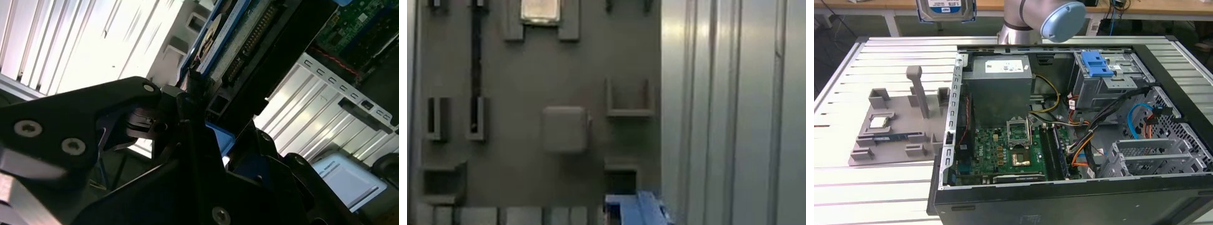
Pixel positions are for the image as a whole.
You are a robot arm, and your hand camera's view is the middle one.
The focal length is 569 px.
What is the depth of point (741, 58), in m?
0.500
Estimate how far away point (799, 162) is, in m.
0.501
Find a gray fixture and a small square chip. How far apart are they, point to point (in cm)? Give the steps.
Gray fixture: at (536, 83), depth ≈ 48.9 cm
Small square chip: at (538, 1), depth ≈ 47.6 cm
Gap in the image plane ≈ 6.9 cm
Depth gap = 48.9 - 47.6 = 1.3 cm
Distance = √(gap in the image plane² + depth gap²) = √(6.9² + 1.3²) = 7.0 cm
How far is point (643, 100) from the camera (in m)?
0.484
